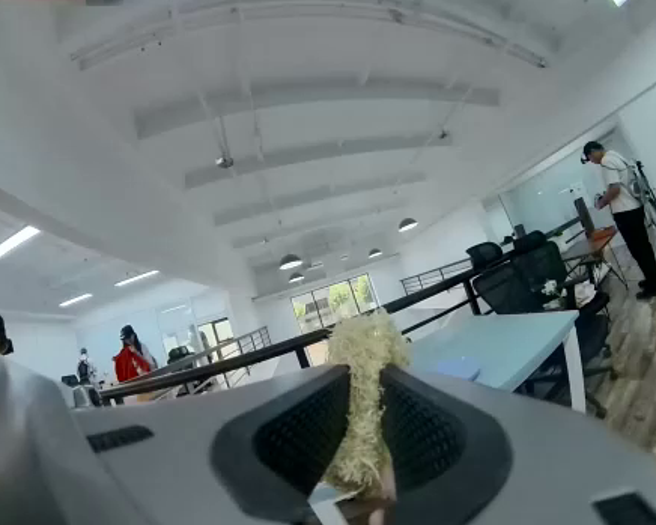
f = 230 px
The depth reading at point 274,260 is seven hundred forty-two centimetres.
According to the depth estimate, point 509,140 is two hundred ninety-eight centimetres from the camera.
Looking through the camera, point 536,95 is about two hundred eighteen centimetres away.
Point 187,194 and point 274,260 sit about three hundred ninety-five centimetres from each other.
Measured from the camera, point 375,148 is three hundred eighty-seven centimetres away.
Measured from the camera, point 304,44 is one hundred seventy-nine centimetres away.
